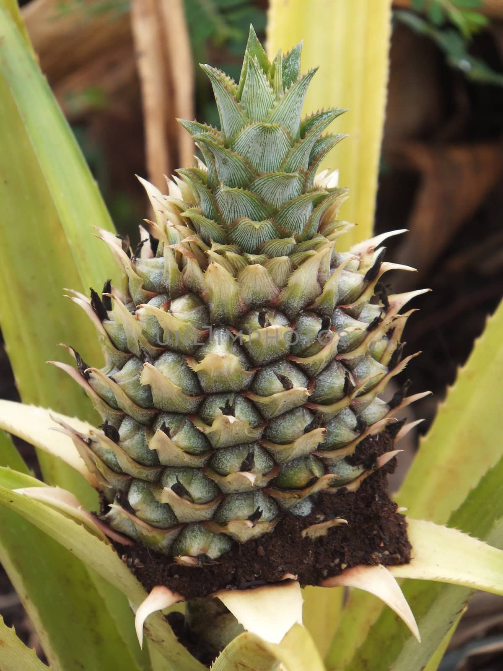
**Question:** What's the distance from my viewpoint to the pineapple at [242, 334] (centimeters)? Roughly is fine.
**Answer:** 34 centimeters

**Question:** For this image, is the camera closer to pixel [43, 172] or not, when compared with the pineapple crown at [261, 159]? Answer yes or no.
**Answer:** no

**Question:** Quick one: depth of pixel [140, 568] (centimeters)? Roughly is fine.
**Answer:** 36 centimeters

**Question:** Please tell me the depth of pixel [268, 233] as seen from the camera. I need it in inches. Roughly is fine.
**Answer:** 14 inches

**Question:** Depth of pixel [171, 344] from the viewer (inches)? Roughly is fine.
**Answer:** 13 inches

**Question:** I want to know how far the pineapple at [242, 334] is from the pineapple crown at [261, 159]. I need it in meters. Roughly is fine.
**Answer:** 0.06 meters

